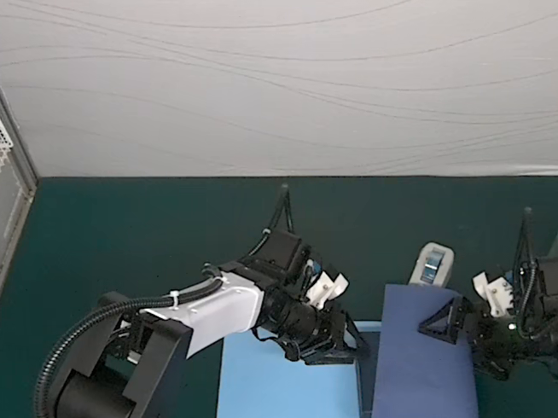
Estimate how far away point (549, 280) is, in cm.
78.3
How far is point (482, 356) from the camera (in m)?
0.862
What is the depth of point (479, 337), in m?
0.848
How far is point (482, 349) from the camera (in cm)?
85.3
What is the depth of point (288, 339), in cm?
84.5
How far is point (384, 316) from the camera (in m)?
0.955
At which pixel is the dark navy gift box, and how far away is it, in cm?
(366, 363), 91.3 cm
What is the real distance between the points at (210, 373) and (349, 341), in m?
0.230
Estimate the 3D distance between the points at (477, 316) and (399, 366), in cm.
13.5
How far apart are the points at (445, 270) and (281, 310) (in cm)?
37.3
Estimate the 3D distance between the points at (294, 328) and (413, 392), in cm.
19.5
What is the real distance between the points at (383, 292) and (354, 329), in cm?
11.4
